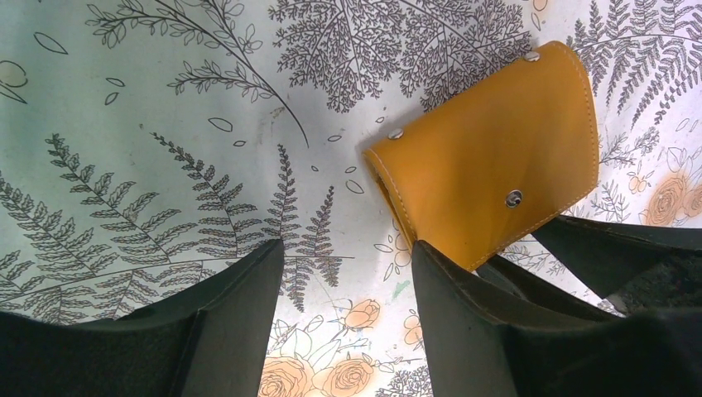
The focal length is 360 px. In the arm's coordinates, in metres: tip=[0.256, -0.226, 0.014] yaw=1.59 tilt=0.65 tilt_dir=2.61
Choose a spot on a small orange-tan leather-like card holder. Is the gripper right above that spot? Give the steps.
Small orange-tan leather-like card holder: pixel (486, 167)
Spot straight below the gripper: (337, 235)
Gap right in the picture ~ 0.060 m
Gap up in the picture ~ 0.031 m
Picture right, in the arm's axes = (cos(yaw), sin(yaw)) = (cos(1.59), sin(1.59)) = (-0.019, 1.000)
Picture up, in the arm's axes = (-sin(yaw), cos(yaw)) = (-1.000, -0.019)
Move = gap right * picture right + gap up * picture up = 0.060 * (-0.019, 1.000) + 0.031 * (-1.000, -0.019) = (-0.032, 0.059) m
Target = tip + move = (0.256, -0.226) + (-0.032, 0.059) = (0.224, -0.167) m
Distance to move = sqrt((-0.032)**2 + 0.059**2) = 0.067 m
Lined up (within 0.02 m)? 0.067 >= 0.02, so no
